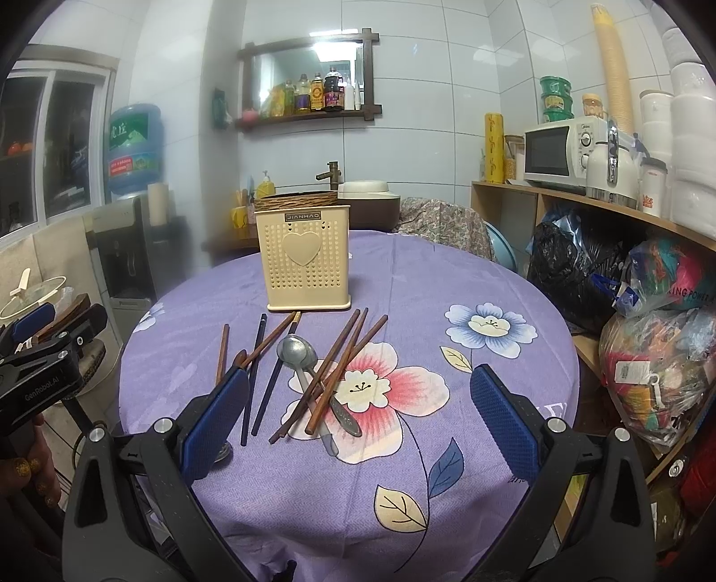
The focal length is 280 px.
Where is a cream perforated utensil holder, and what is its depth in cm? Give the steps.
Position in the image: (304, 243)
Endpoints: (302, 208), (305, 310)
Span in pixels = √((305 − 302)² + (310 − 208)²) = 102 px
Real span ≈ 15.5 cm
Distance = focal length × real span ÷ span in pixels = 280 × 15.5 ÷ 102 = 42.5 cm
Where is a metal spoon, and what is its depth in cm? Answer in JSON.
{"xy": [291, 350], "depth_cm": 30.5}
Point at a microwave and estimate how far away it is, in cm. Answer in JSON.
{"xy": [558, 148], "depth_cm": 69.0}
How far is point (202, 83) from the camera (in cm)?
80.2
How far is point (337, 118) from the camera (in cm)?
123.1
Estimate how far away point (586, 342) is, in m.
0.588
